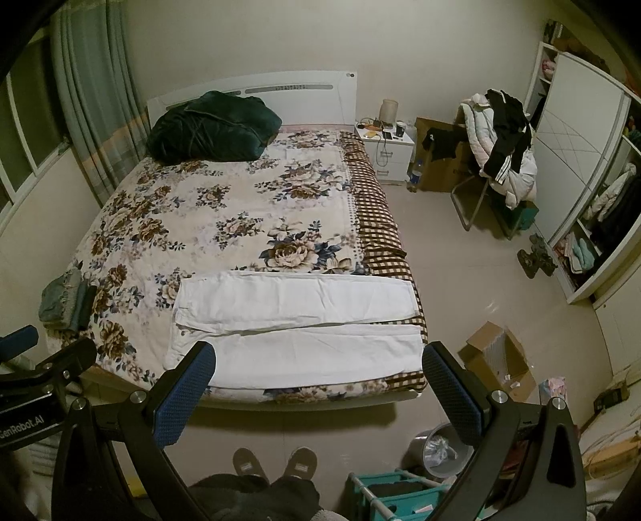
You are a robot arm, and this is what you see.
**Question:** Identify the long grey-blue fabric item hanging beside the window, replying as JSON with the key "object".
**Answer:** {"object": "curtain"}

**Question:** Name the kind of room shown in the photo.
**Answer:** A bedroom

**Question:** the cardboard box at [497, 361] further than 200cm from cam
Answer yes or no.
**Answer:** No.

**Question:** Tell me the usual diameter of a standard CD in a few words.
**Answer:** About 12 centimetres

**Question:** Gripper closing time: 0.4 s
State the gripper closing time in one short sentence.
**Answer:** The gripper closing time is 0.4 s.

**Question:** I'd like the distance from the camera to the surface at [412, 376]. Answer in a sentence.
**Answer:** Along the camera's viewing axis, the surface at [412, 376] is 66.3cm out.

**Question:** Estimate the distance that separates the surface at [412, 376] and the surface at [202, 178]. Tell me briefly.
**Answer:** Straight-line distance, the surface at [412, 376] to the surface at [202, 178]: 134.1cm.

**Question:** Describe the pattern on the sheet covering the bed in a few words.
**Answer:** Brown and grey flowers on cream

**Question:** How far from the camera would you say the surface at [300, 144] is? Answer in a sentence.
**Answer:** The depth of the surface at [300, 144] is 141.2cm.

